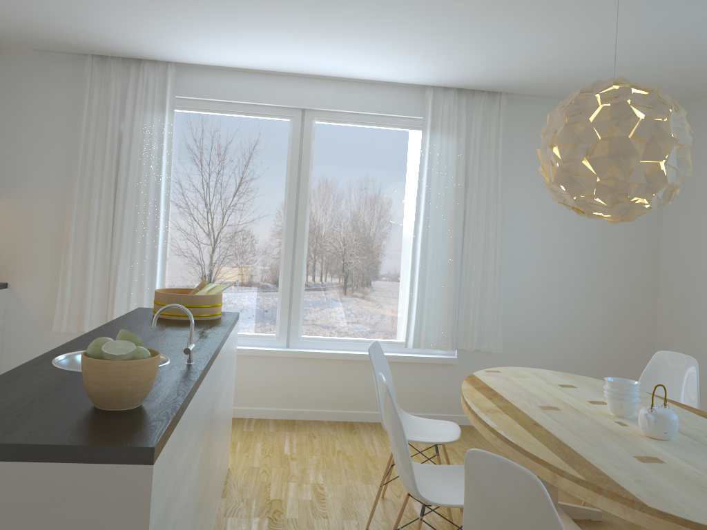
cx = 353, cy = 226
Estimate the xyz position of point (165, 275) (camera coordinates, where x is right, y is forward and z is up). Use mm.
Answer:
(-1441, 4679, -372)

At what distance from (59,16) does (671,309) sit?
4.95m

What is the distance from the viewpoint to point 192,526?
214 cm

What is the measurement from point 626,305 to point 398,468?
11.2 feet

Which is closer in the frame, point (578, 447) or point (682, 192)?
point (578, 447)

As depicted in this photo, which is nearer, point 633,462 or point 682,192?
point 633,462

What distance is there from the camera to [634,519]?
5.92 ft

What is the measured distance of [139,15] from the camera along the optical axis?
3.67 meters

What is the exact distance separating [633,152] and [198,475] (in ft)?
6.74

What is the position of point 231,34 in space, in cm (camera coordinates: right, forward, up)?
(-78, 391, 123)

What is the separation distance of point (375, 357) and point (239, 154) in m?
2.28

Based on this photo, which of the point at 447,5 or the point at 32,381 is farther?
the point at 447,5

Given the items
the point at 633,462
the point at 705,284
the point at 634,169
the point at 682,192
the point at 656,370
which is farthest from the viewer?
the point at 682,192

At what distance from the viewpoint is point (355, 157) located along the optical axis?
4.98 metres

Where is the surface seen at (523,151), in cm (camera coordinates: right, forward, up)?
(140, 503, 62)

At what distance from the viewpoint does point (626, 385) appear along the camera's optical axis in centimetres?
270

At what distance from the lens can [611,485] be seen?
6.28ft

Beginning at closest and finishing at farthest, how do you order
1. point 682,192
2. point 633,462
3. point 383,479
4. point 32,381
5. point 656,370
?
point 32,381 → point 633,462 → point 383,479 → point 656,370 → point 682,192

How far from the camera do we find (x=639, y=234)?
5133 mm

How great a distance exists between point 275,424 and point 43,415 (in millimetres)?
3277

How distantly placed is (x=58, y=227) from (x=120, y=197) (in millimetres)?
539

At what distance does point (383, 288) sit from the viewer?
196 inches

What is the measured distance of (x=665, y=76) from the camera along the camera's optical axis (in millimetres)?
4210
